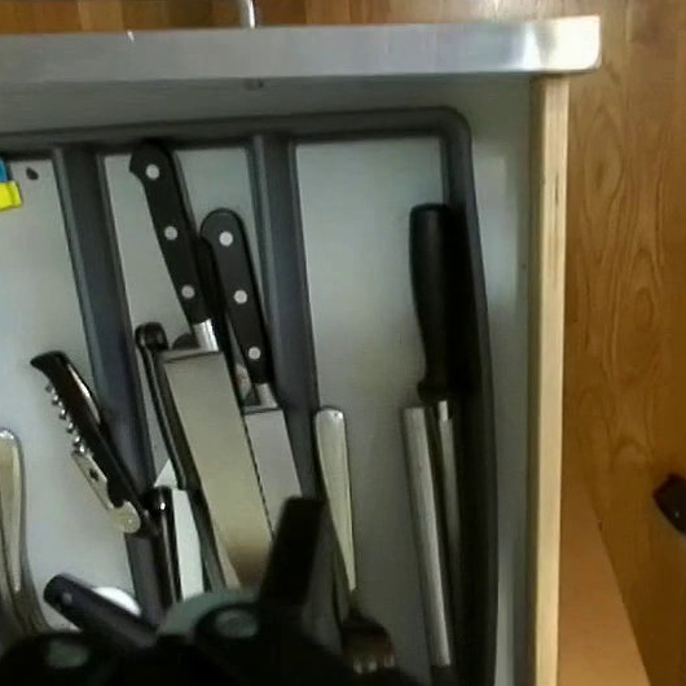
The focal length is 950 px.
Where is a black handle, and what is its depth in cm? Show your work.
Pixel: (224, 231)
Opposite edges: (216, 210), (269, 384)
Size in the image = sqrt((269 - 216)^2 + (384 - 210)^2) = 182 px
True size ≈ 10.3 cm
Distance = focal length * true size / size in the image = 950 * 10.3 / 182 = 53.8 cm
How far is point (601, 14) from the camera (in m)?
1.161
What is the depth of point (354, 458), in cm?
58.8
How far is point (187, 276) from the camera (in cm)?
52.6
